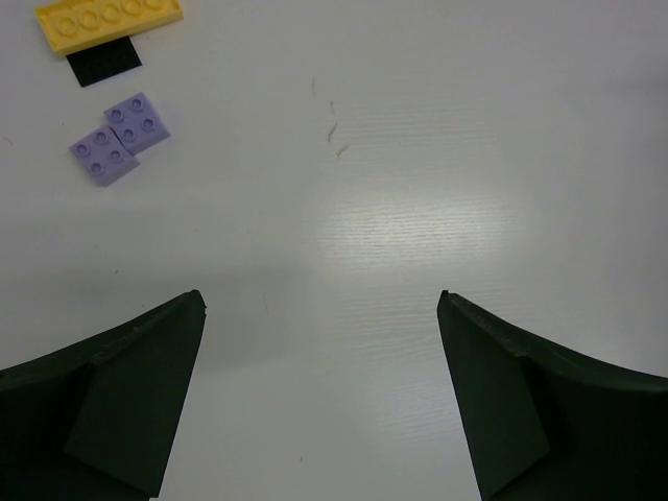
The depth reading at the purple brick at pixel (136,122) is 12 inches.
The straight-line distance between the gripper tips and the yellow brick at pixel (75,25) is 11 inches.
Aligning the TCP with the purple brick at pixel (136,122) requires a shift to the left.
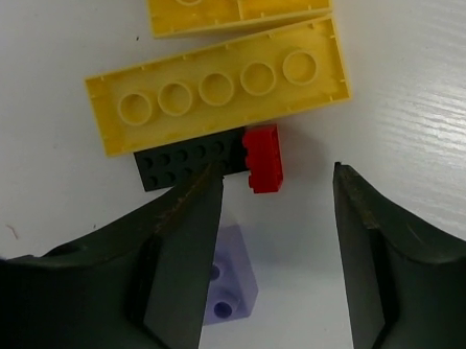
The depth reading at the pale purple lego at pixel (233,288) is 6 inches.
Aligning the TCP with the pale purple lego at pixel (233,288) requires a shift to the left.
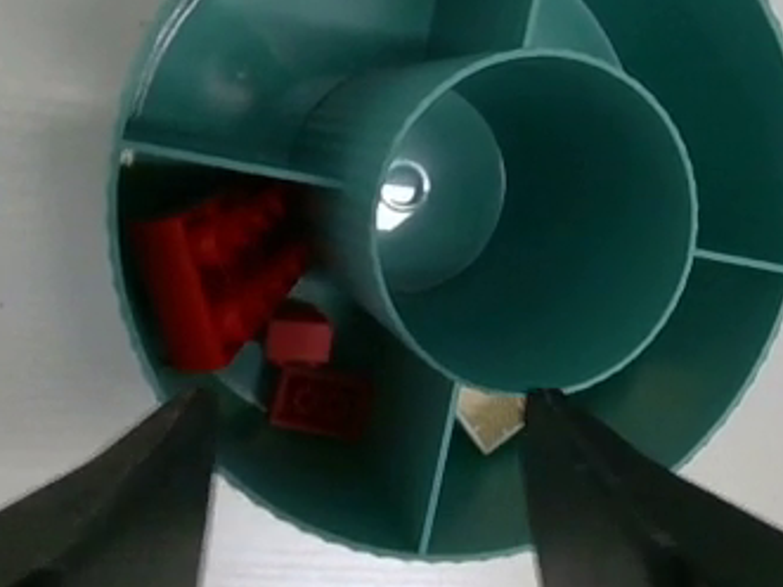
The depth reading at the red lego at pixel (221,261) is 7 inches.
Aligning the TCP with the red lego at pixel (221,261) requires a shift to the left.
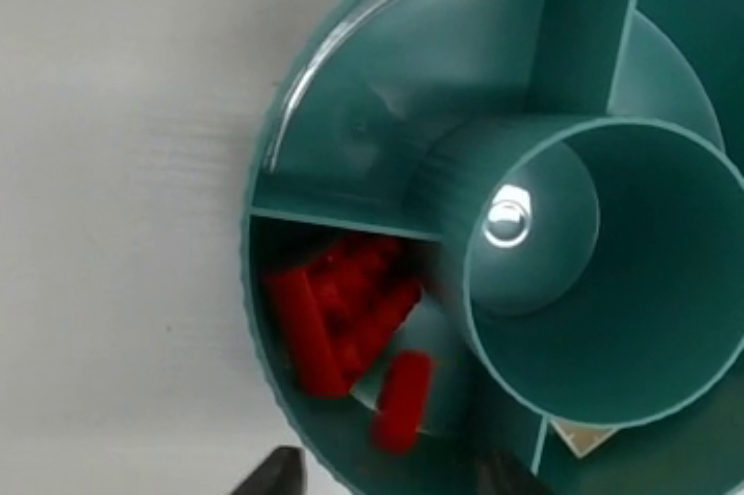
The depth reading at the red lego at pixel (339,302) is 8 inches.
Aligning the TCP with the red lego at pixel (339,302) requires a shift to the left.
